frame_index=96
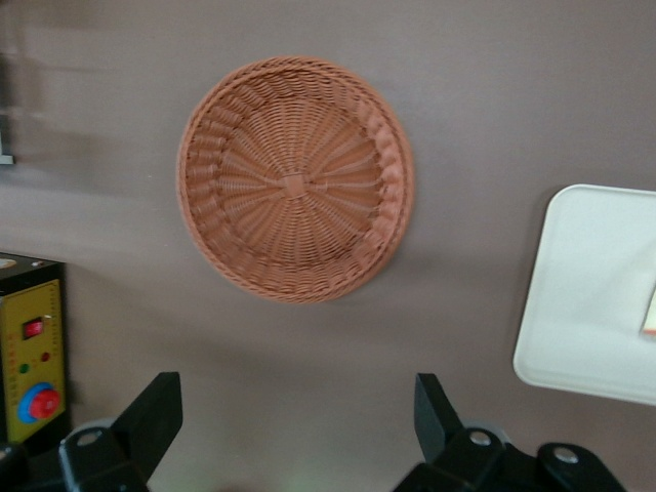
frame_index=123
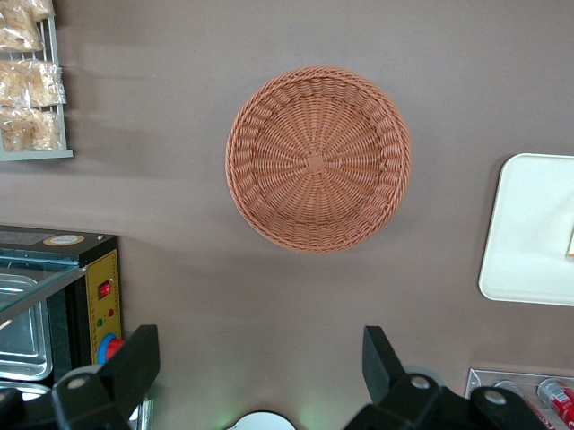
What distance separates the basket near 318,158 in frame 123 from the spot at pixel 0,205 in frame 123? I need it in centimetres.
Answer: 61.0 centimetres
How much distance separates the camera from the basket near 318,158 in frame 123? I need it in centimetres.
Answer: 58.8 centimetres
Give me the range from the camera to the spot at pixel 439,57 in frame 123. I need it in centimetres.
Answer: 55.7 centimetres
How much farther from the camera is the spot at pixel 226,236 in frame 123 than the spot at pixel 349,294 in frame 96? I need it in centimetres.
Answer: 9.3 centimetres
